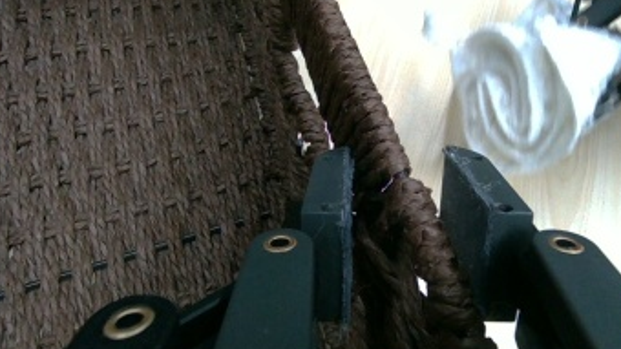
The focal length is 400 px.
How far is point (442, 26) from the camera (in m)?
0.29
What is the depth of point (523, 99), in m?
0.17
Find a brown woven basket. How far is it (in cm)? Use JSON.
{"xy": [148, 114], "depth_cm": 20.9}
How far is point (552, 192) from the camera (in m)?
0.24
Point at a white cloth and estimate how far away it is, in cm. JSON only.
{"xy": [536, 66], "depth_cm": 16.2}
